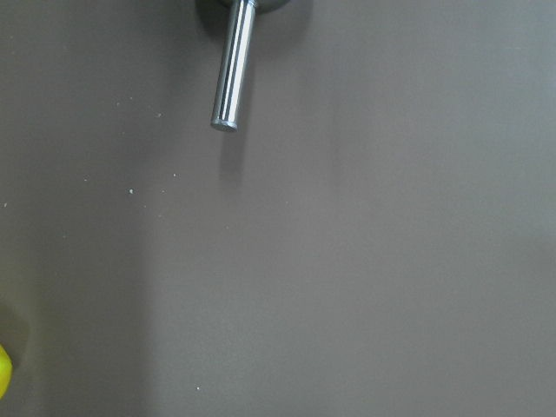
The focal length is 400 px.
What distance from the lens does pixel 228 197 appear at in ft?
1.102

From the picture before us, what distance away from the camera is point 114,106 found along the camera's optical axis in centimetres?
32.3

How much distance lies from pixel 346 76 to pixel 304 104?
0.044 metres

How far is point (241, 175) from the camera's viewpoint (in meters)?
0.336

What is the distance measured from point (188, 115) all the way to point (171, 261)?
122mm

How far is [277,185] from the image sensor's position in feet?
1.115

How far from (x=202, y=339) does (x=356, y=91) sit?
0.247 m

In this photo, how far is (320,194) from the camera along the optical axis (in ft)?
1.129

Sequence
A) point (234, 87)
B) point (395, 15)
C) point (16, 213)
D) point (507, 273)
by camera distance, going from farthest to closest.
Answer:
1. point (507, 273)
2. point (395, 15)
3. point (16, 213)
4. point (234, 87)

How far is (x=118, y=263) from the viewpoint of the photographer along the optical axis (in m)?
0.329

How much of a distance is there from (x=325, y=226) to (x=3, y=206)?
261 mm

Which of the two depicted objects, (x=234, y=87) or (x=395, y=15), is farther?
(x=395, y=15)

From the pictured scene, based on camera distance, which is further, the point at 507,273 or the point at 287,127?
the point at 507,273

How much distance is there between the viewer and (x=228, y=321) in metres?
0.341

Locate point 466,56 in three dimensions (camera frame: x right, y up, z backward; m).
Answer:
(0.164, 0.133, -0.352)

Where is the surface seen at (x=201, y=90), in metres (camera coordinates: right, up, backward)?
(-0.063, 0.095, -0.329)

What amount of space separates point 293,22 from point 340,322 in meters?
0.259

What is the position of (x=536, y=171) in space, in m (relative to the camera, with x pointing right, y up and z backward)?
(0.234, 0.032, -0.364)

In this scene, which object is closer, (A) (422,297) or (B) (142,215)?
(B) (142,215)

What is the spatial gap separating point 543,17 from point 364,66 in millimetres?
172

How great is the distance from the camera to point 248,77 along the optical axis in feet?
1.090

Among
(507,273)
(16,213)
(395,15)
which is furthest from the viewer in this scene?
(507,273)

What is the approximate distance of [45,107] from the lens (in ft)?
1.040
